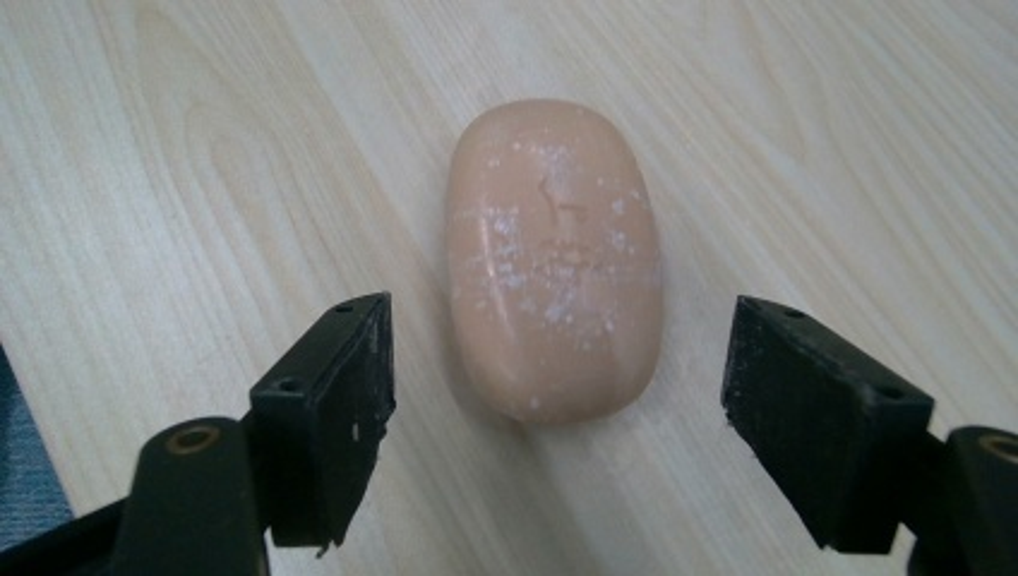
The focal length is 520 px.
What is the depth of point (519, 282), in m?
0.130
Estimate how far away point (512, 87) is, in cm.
17.3
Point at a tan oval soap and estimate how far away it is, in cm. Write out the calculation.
Location: (553, 253)
Edge pixels: (554, 102), (554, 421)
Size in the image = 421 − 102 = 319 px
Real size ≈ 8.8 cm
Depth = focal length × real size ÷ size in the image = 520 × 8.8 ÷ 319 = 14.3 cm
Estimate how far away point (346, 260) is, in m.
0.154
